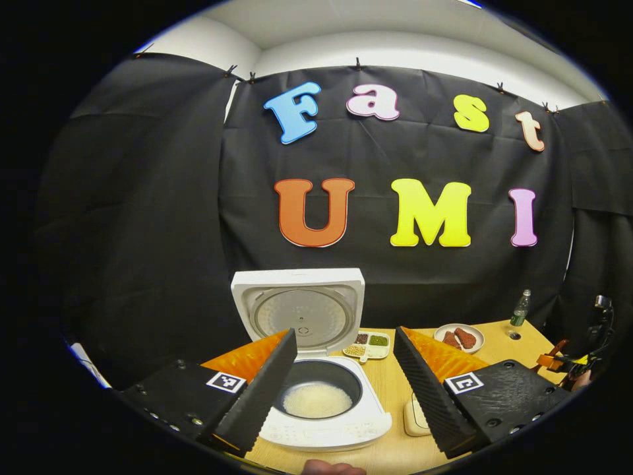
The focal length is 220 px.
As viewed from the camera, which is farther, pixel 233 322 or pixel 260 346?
pixel 233 322

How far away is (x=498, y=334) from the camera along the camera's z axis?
48.9 centimetres

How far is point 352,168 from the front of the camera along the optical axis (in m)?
0.780

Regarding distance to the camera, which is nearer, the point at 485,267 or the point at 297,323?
the point at 297,323

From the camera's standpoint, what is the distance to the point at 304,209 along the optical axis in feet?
2.757

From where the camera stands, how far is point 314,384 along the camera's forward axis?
0.412m

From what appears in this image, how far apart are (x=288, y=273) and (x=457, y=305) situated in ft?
2.616

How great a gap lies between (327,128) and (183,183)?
2.052 ft

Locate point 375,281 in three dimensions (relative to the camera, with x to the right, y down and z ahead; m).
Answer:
(0.235, 0.203, 0.809)

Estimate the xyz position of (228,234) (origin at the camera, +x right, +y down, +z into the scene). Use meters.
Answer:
(-0.396, -0.016, 0.884)

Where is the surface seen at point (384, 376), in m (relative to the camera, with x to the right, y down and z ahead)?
(0.172, 0.453, 0.455)

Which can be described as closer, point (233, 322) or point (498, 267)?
point (498, 267)

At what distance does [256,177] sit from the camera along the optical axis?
84.4cm

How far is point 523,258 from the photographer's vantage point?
1.924 feet

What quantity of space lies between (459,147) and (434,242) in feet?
1.563

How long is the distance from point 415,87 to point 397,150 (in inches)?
15.71

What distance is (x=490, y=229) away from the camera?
2.110 ft

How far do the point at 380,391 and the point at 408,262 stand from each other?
56.4 centimetres

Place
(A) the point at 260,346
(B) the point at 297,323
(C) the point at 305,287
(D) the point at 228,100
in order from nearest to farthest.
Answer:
(A) the point at 260,346 → (C) the point at 305,287 → (B) the point at 297,323 → (D) the point at 228,100

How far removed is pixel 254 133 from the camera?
819mm

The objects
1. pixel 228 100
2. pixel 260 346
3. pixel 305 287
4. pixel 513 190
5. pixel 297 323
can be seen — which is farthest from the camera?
pixel 228 100

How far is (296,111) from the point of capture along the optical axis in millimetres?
773

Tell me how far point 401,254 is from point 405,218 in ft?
0.543
